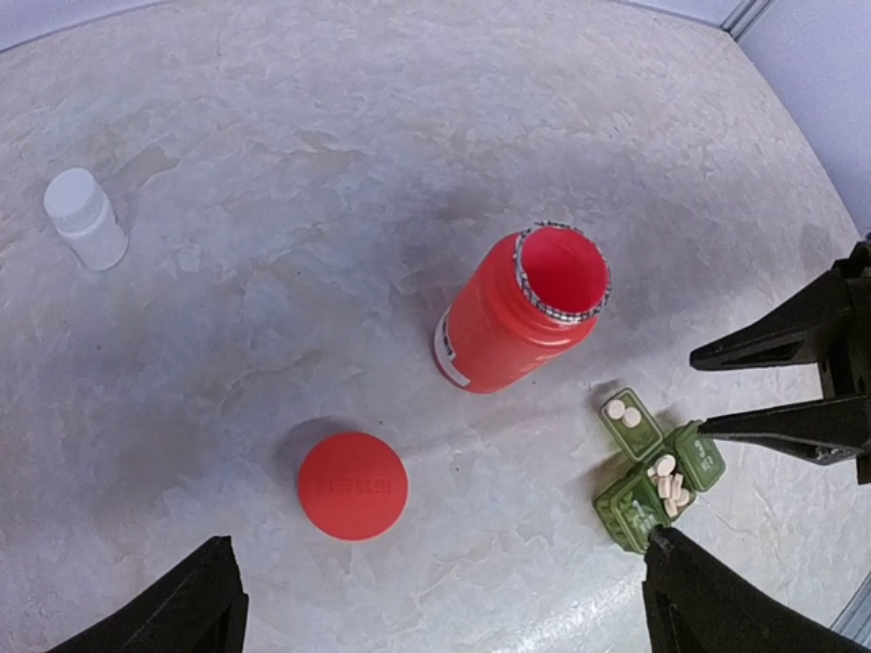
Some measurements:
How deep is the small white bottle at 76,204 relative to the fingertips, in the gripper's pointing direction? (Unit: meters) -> 0.125m
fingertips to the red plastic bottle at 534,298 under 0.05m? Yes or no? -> No
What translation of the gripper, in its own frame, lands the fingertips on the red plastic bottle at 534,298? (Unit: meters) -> Right by 0.034m, up by 0.023m, forward by 0.092m
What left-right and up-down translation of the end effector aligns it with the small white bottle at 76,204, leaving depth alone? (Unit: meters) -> Left by 0.172m, up by 0.061m
